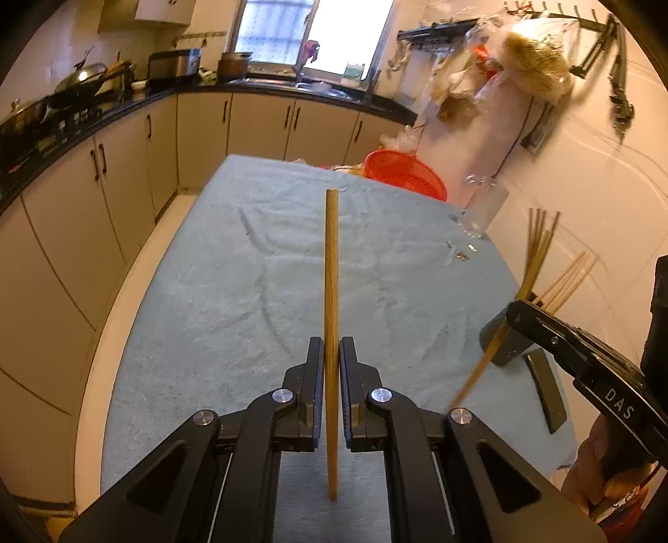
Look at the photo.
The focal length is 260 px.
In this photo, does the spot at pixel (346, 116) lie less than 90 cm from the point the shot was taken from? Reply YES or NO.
NO
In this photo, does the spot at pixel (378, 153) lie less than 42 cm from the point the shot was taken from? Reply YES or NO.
NO
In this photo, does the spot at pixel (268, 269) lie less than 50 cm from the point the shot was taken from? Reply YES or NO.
YES
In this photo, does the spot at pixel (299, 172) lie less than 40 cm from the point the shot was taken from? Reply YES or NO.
NO
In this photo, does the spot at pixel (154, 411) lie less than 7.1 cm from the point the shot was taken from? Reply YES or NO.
NO
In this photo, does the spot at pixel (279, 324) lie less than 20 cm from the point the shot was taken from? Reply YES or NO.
NO
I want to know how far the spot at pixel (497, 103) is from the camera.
Approximately 53.6 cm
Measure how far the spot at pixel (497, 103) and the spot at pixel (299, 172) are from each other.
Approximately 67.1 cm
